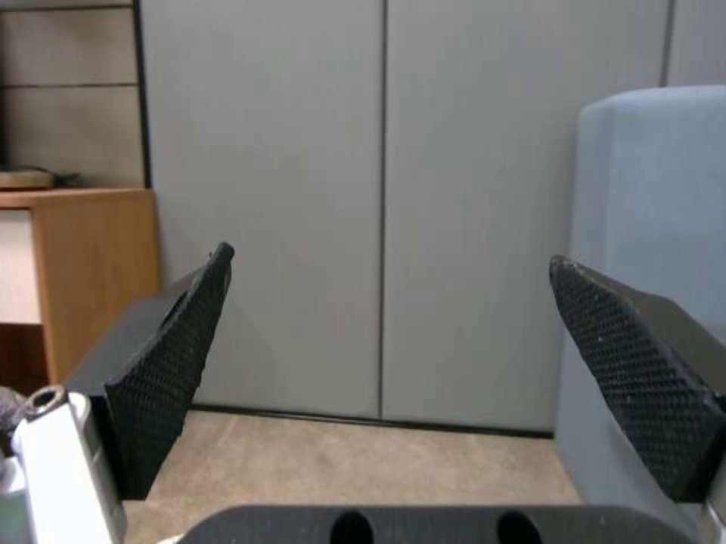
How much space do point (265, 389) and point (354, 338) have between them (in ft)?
0.829

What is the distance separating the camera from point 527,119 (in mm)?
773

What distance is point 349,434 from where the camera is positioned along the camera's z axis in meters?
0.881

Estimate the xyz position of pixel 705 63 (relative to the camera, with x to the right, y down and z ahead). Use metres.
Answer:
(0.681, -0.310, 0.740)

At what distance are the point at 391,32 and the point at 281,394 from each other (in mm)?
678

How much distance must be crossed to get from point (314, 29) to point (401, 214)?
0.349 meters

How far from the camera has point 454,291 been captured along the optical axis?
0.843m

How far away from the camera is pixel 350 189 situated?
0.831 metres

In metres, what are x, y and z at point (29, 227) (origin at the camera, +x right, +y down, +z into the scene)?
(-0.531, -0.050, 0.583)

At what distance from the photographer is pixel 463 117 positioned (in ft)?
2.572

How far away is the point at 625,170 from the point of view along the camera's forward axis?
1.995 ft

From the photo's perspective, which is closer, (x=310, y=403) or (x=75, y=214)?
(x=75, y=214)

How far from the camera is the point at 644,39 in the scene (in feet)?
2.404

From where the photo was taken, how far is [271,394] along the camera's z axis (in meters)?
0.933

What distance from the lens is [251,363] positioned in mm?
924

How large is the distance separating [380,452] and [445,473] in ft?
0.480

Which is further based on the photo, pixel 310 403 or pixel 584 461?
pixel 310 403

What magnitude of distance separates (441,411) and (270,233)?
516 mm

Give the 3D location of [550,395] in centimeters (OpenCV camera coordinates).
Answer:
(43.2, 21.9, 86.0)

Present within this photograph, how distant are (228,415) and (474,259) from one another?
0.669 meters

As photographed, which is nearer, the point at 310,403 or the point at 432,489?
the point at 432,489
